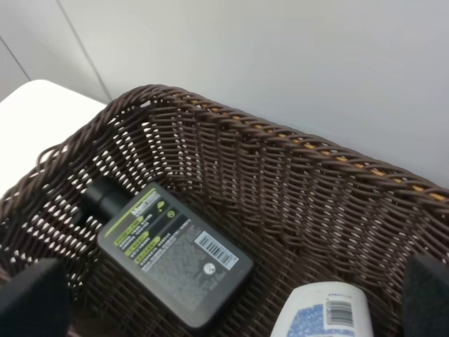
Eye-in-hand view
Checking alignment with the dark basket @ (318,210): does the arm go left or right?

The dark basket @ (318,210)? right.

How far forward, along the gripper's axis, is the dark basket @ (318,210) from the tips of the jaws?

I'd say 166 mm.

